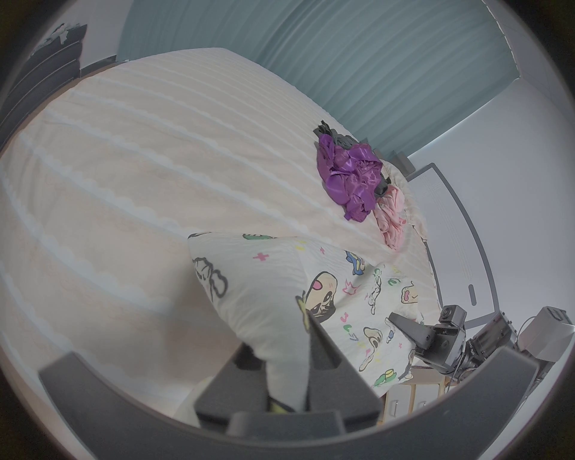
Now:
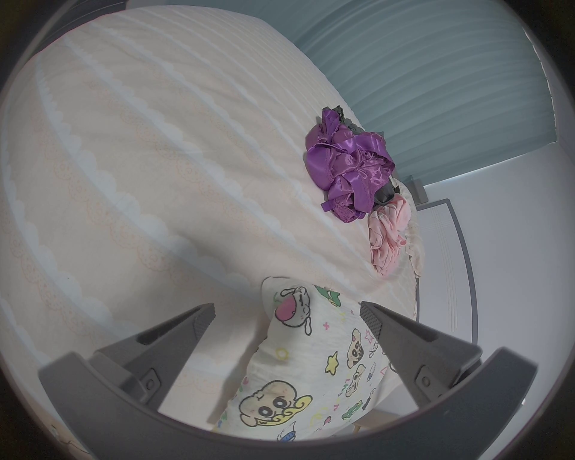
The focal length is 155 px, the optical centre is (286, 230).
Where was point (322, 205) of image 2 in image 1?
[344, 216]
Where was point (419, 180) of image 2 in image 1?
[402, 152]
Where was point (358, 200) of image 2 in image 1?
[367, 205]
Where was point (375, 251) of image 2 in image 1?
[385, 234]
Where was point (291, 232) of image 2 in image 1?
[338, 243]
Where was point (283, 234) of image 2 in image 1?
[334, 245]
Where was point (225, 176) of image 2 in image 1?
[297, 223]
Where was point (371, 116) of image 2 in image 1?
[344, 109]
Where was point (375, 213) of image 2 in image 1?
[377, 205]
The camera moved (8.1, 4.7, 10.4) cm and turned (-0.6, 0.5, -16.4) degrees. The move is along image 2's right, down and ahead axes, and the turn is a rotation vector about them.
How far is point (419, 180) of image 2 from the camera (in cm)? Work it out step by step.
In image 1: (402, 152)
Lens distortion: too large to triangulate
Estimated depth ≈ 135.6 cm
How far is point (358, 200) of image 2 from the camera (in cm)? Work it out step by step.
In image 1: (367, 205)
Lens distortion: too large to triangulate
Estimated depth ≈ 26.2 cm
